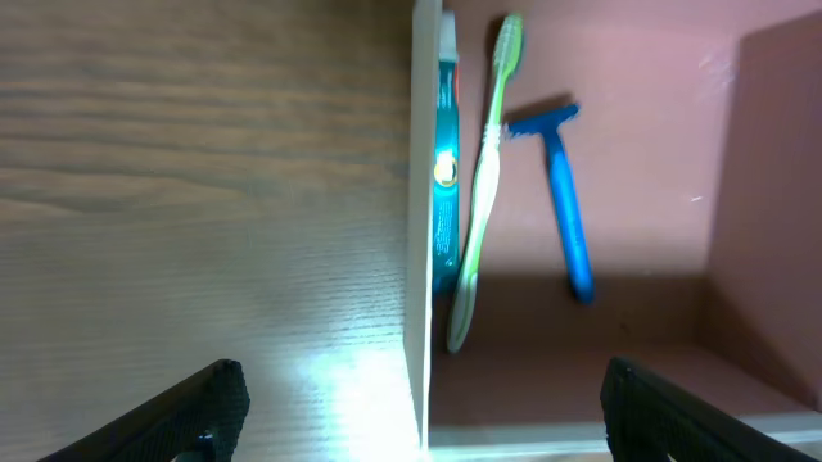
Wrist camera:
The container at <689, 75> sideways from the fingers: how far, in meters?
0.159 meters right
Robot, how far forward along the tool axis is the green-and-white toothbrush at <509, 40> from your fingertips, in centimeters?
about 16.5 centimeters
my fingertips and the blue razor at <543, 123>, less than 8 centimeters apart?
no
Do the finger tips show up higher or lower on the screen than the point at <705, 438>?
higher
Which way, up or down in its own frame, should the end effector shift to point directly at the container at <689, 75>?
up
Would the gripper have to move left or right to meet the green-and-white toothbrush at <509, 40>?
right
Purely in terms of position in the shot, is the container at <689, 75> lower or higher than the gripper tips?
higher
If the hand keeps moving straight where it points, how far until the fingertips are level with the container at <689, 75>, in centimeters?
about 18.3 centimeters
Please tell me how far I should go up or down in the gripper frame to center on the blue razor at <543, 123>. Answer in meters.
0.025 meters up
